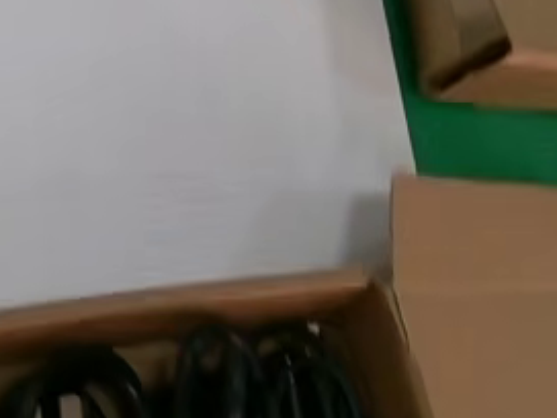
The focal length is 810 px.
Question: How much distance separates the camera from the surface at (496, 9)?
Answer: 359 mm

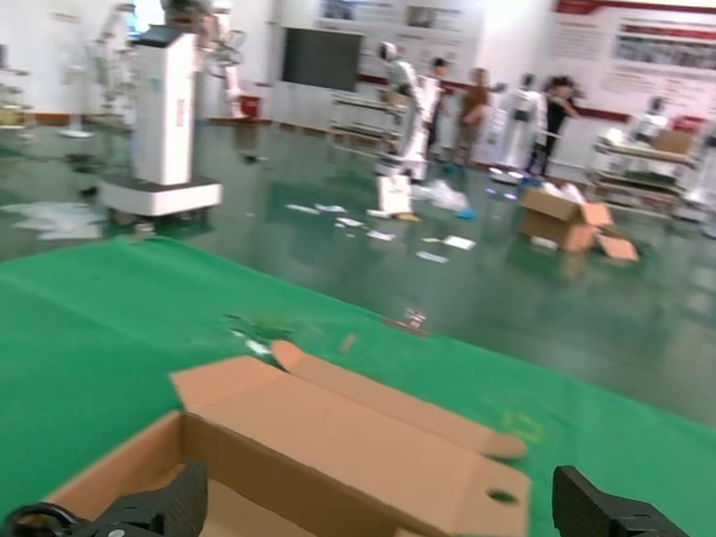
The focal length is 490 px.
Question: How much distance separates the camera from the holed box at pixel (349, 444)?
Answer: 422 mm

